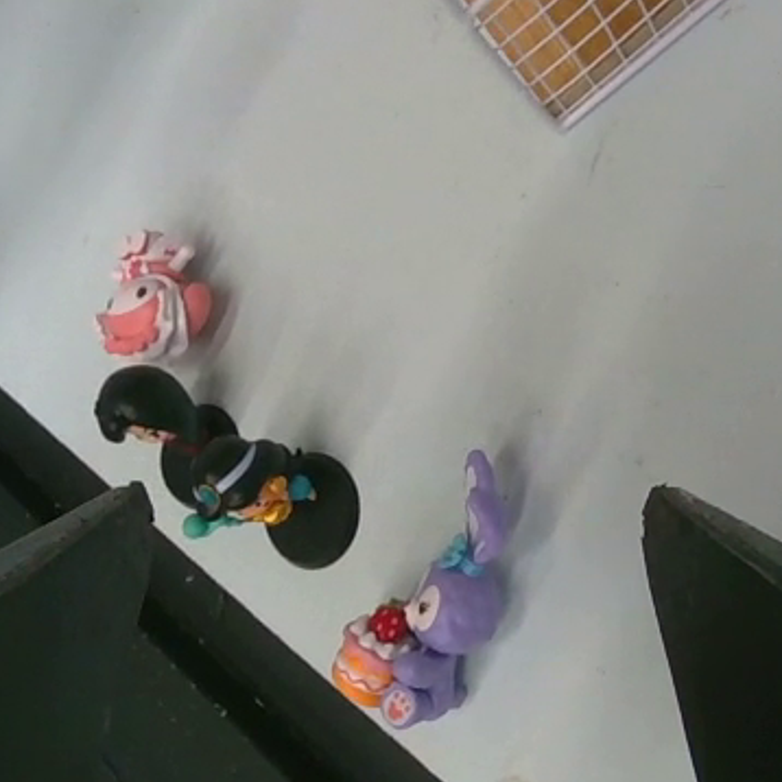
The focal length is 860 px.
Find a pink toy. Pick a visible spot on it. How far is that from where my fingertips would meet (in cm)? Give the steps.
Where the fingertips would meet: pixel (395, 502), depth: about 14.9 cm
Pink toy: pixel (158, 311), depth: about 36.1 cm
Ahead = object depth - fingertip depth = 36.1 - 14.9 = 21.2 cm
Right of the fingertips: about -10.2 cm
Down from the fingertips: about -5.7 cm
Distance = sqrt(ahead^2 + right^2 + down^2) = sqrt(21.2^2 + (-10.2)^2 + (-5.7)^2) = 24.2 cm
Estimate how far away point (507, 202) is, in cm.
32.1
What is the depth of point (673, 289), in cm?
28.5
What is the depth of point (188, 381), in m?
0.396
